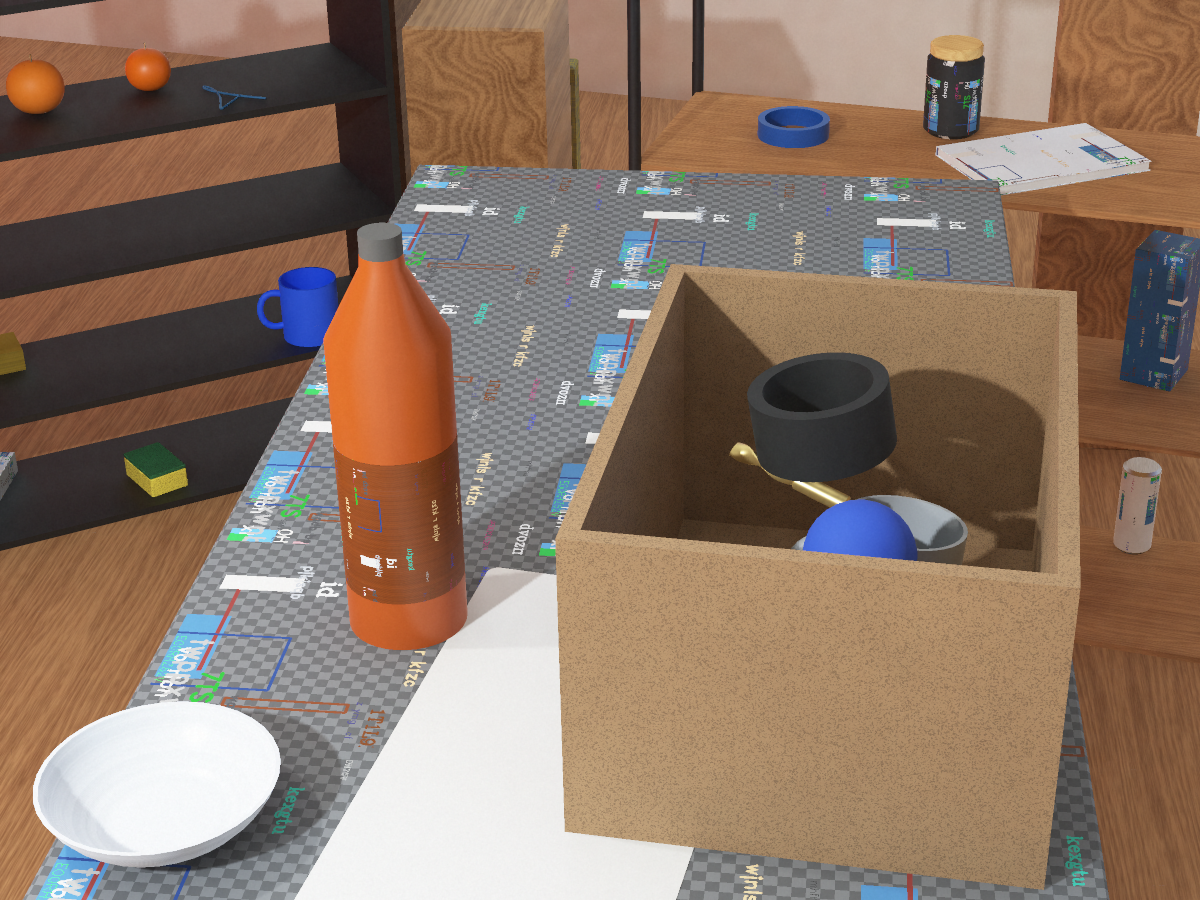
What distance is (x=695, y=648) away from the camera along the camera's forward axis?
1180 millimetres

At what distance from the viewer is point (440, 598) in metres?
1.439

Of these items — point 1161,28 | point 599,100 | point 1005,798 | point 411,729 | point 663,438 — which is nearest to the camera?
point 1005,798

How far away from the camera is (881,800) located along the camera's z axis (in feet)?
3.959

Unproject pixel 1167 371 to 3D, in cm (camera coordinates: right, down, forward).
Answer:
(74.4, -10.3, 260.5)

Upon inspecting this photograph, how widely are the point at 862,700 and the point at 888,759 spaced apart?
0.147 feet

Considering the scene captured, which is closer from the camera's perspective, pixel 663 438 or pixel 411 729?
pixel 411 729

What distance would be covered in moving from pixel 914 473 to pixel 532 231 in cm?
71.5

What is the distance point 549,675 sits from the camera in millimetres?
1418

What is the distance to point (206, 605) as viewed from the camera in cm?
150.5

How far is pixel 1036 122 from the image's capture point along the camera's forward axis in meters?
2.639

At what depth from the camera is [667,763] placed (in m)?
1.226

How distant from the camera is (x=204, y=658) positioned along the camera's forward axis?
144.4 centimetres

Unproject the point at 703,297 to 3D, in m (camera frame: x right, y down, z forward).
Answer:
(0.078, -0.115, 1.498)

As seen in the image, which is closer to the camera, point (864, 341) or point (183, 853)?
point (183, 853)

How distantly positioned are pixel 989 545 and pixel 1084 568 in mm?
1314

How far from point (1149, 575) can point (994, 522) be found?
4.382 ft
